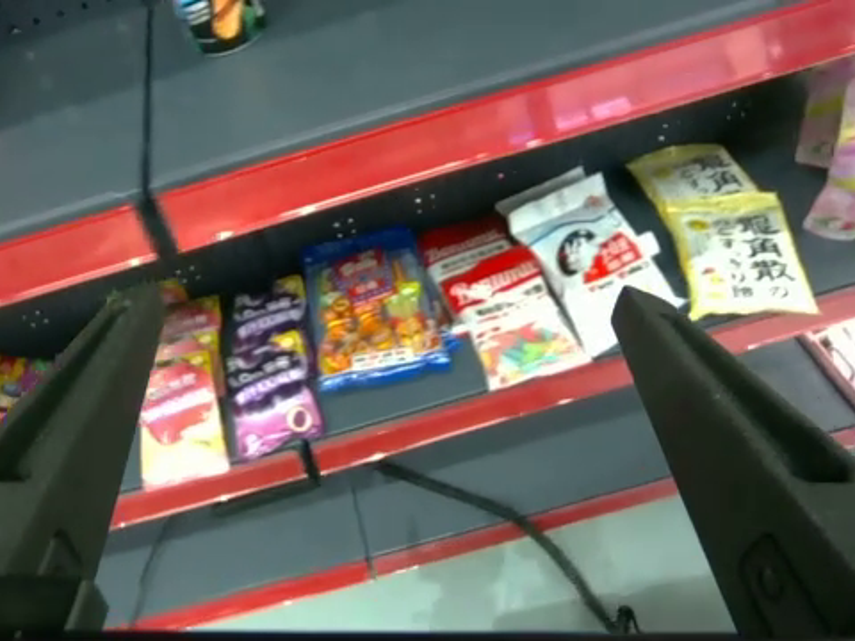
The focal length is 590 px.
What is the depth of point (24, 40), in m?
0.566
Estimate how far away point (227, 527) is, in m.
1.070
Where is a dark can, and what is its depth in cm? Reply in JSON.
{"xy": [232, 29], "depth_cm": 45.7}
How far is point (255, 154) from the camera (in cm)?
38.0
